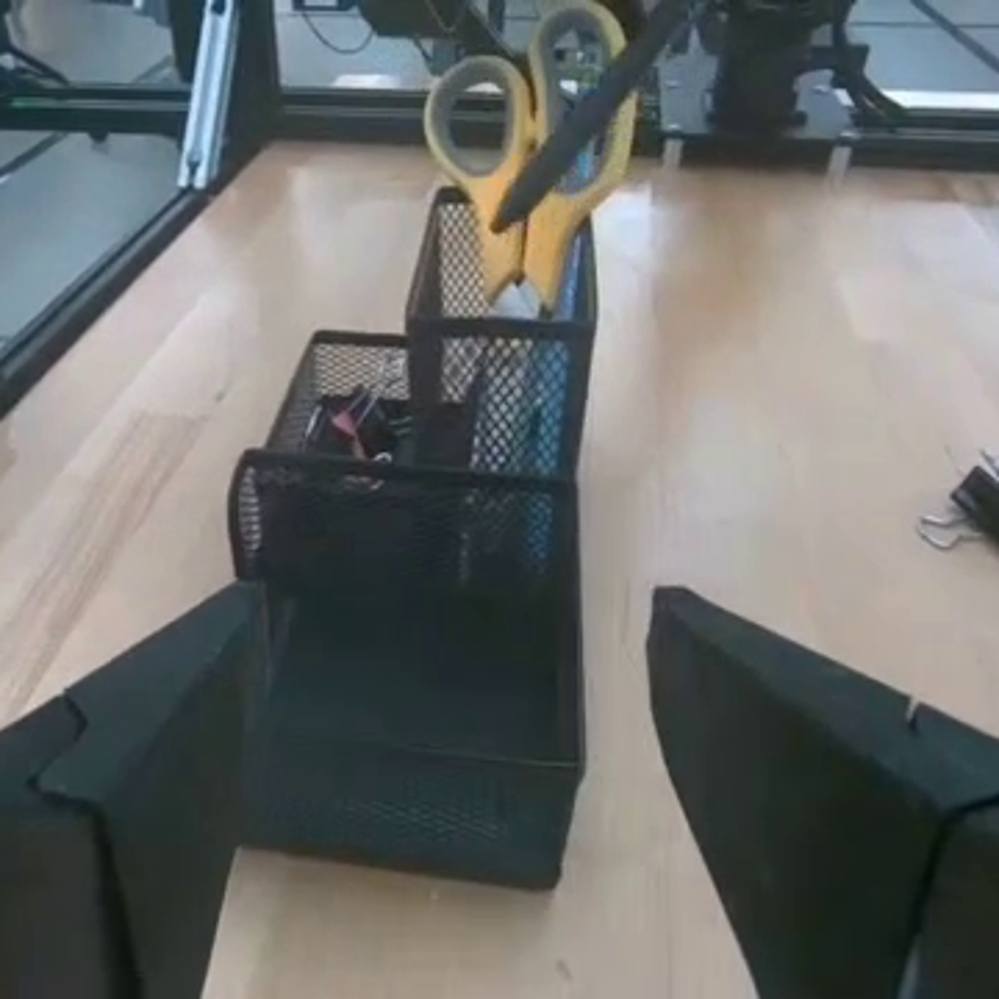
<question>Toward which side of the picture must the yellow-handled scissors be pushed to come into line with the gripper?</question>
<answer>left</answer>
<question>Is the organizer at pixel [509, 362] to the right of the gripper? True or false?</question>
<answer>true</answer>
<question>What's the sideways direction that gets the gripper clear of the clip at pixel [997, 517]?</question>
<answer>left</answer>
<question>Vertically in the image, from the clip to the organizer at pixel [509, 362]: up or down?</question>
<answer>up</answer>
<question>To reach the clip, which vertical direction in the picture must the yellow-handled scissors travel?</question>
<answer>down</answer>
